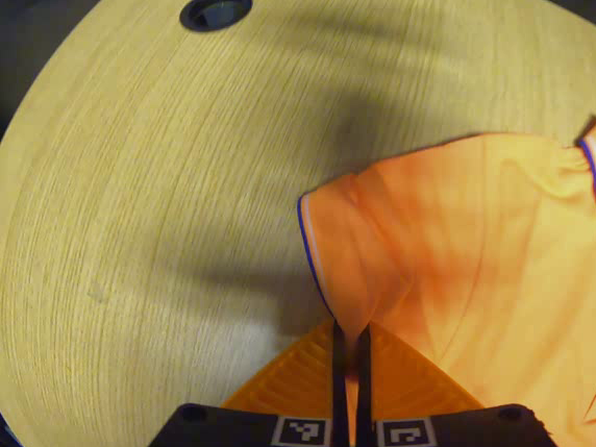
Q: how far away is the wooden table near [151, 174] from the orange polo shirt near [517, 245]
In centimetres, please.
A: About 22.3 cm.
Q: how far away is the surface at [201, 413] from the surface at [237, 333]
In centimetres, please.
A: About 9.7 cm.
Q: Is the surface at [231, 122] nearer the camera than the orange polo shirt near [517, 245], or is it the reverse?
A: The orange polo shirt near [517, 245].
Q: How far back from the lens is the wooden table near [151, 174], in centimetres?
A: About 19.1 cm.
